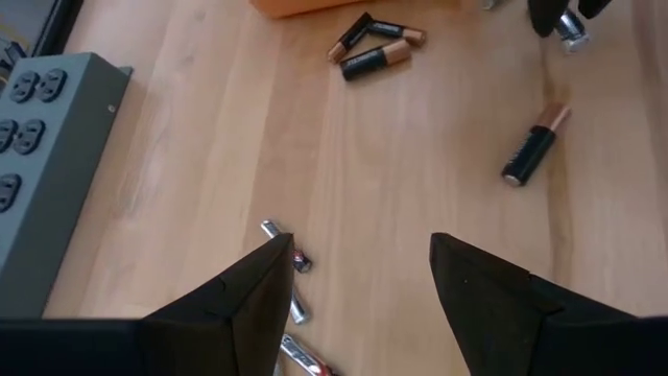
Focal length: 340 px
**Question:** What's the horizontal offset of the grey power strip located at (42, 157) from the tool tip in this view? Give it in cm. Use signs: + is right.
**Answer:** -25.4

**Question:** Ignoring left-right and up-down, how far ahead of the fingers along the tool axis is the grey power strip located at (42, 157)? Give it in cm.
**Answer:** 17.2

